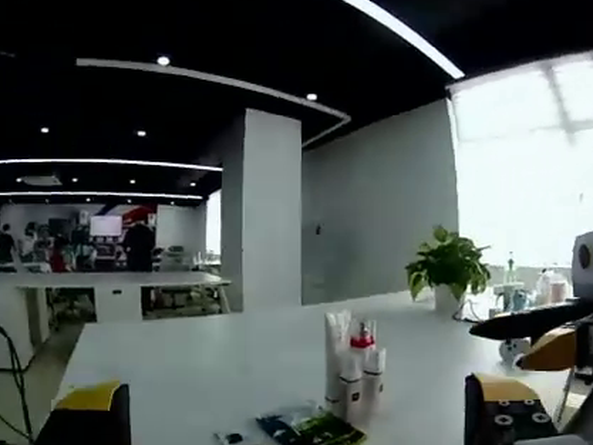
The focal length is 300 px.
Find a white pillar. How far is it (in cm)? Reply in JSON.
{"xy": [262, 208], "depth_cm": 302.9}
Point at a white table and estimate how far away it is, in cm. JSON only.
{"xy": [179, 378], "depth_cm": 55.7}
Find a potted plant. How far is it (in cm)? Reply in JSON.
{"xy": [447, 265], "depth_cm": 109.8}
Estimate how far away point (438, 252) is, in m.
1.15
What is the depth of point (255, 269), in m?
2.97
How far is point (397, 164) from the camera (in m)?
2.97
